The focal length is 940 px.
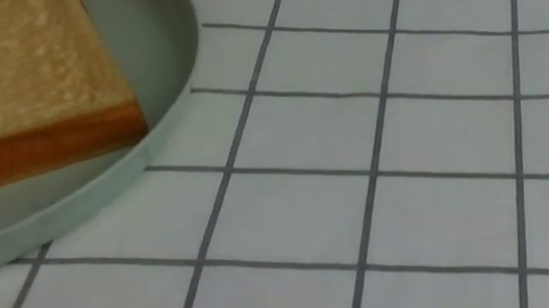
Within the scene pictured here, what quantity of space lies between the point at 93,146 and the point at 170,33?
62 millimetres

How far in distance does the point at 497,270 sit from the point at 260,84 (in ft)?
0.398

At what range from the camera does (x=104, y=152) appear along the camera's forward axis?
33.0 cm

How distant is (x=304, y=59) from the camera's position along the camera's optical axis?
36.0 centimetres

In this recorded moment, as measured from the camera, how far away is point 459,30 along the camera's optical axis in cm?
36.1

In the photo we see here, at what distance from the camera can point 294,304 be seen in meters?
0.276

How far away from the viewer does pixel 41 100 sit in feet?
1.058

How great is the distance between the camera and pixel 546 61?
13.42 inches

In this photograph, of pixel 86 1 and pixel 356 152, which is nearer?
pixel 356 152

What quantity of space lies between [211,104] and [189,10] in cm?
3.9

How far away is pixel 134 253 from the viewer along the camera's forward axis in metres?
0.299

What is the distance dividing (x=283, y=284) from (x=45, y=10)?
0.144 m

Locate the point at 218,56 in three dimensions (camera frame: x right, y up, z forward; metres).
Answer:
(-0.021, 0.037, 0.368)

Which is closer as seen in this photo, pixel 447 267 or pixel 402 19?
pixel 447 267

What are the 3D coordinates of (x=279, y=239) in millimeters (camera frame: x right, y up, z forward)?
(2, -26, 295)

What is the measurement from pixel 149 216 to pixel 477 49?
136 millimetres

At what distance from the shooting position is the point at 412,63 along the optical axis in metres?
0.351

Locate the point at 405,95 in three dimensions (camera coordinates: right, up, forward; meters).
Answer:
(0.047, 0.021, 0.338)

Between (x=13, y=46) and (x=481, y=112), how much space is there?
0.527 feet

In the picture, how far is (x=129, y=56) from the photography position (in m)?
0.366
